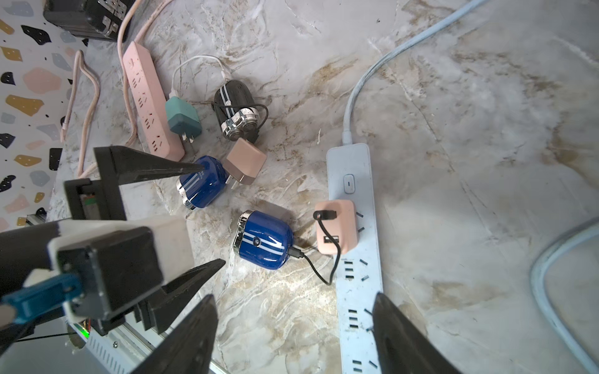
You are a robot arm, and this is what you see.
What left-right and up-down translation of the end effector aligns it with the teal adapter at (182, 114), leaving depth alone? Answer in a sentence.
Move the gripper 16.3 cm to the left and 3.9 cm up.

Advance the TCP 50 cm along its approach direction: would it remain short of the teal adapter at (182, 114)?
nope

